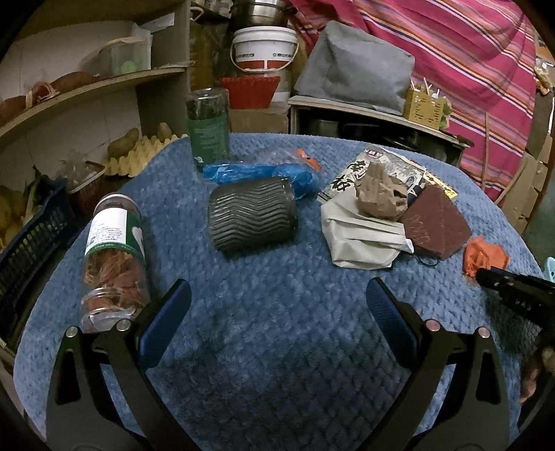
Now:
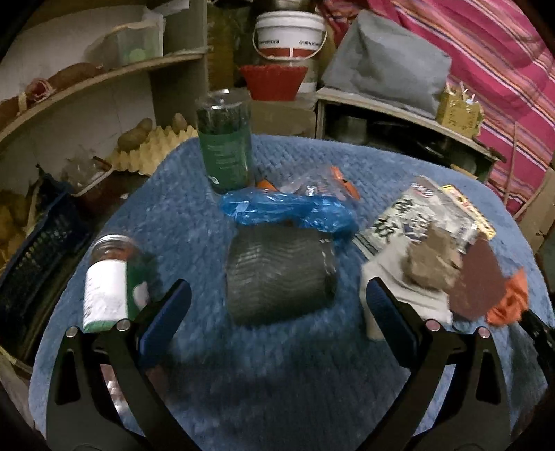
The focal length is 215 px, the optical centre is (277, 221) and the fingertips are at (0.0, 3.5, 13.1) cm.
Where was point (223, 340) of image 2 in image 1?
[205, 272]
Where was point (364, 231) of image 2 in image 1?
[324, 189]
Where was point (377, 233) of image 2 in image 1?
[335, 188]
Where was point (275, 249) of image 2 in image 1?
[247, 192]
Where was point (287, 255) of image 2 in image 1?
[257, 196]
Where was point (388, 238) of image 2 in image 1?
[344, 189]
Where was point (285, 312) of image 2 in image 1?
[258, 246]
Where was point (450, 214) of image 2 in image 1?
[398, 168]
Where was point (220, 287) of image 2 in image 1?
[204, 234]
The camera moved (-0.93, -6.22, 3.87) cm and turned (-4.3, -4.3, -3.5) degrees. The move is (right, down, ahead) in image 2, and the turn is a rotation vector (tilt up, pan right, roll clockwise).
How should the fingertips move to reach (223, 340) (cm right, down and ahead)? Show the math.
In image 1: (205, 272)
Lens distortion: too large to triangulate
Depth ≈ 13.8 cm
Right of the camera ≈ -4.0 cm
Down from the camera ≈ 8.9 cm
From the fingertips = (right, down, depth) − fingertips = (-4.0, 8.9, 13.8) − (0.0, 3.5, 13.1) = (-4.0, 5.4, 0.7) cm
Between the fingers? no
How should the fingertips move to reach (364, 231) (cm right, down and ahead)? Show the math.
In image 1: (324, 189)
Lens distortion: small
With the camera's turn undone = (324, 189) rotated by (4.3, 4.3, 3.5) degrees = (344, 175)
Disparity in y = 175 − 231 = -56 px
Pixels from centre = 175 − 221 = -46 px
Depth = (focal length × move down − pixels from centre × move ahead) / disparity = (215 × (-6.22) − (-46) × 3.87) / (-56) = (-1337.3 − (-178.02)) / (-56) = -1159.28 / (-56) = 20.7 cm
Right of the camera ≈ 8.8 cm
Down from the camera ≈ 1.1 cm
From the fingertips = (right, down, depth) − fingertips = (8.8, 1.1, 20.7) − (0.0, 3.5, 13.1) = (8.8, -2.4, 7.6) cm
Between the fingers? no
